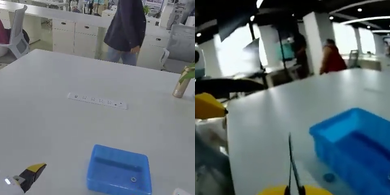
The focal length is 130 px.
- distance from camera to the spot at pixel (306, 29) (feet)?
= 13.0
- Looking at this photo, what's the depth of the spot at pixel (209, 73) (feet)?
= 11.4
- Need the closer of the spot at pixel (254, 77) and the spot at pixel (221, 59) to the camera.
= spot at pixel (254, 77)
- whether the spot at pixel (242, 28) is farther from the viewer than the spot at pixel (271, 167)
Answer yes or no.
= Yes.
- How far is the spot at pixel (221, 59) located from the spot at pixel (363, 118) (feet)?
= 14.2
